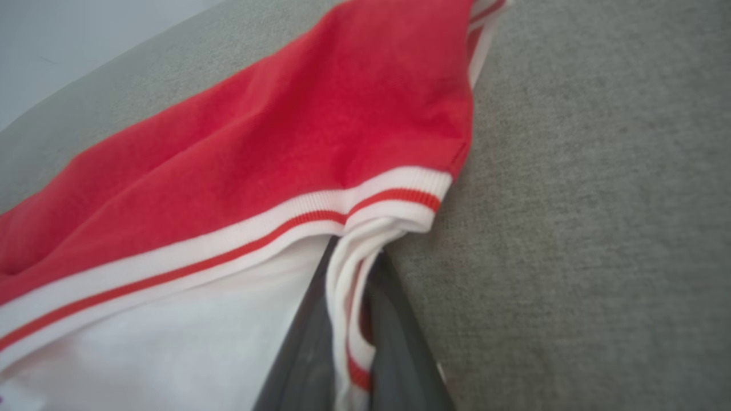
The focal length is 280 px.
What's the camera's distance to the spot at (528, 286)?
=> Estimated at 68 mm.
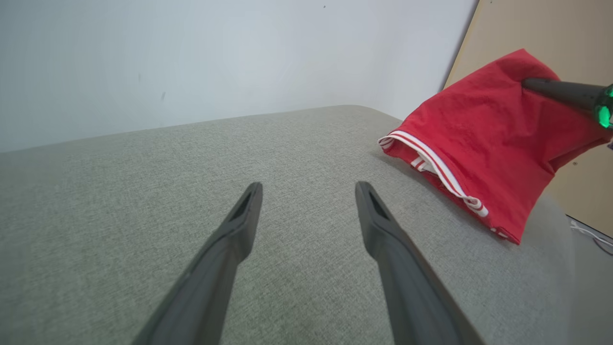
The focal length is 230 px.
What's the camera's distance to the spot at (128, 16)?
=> Estimated at 338 mm.
